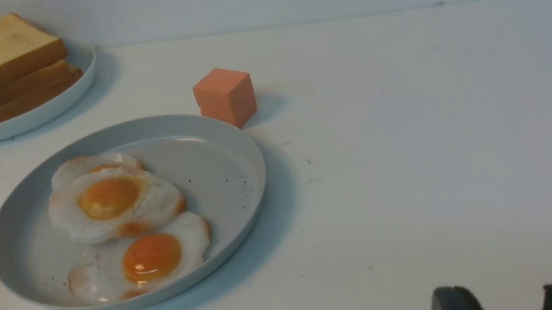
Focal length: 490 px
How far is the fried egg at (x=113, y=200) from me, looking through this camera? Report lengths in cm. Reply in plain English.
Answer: Looking through the camera, the fried egg at (x=113, y=200) is about 36.6 centimetres away.
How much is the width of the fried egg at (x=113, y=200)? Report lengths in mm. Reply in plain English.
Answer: A gripper closing on the fried egg at (x=113, y=200) needs an opening of about 94 millimetres.
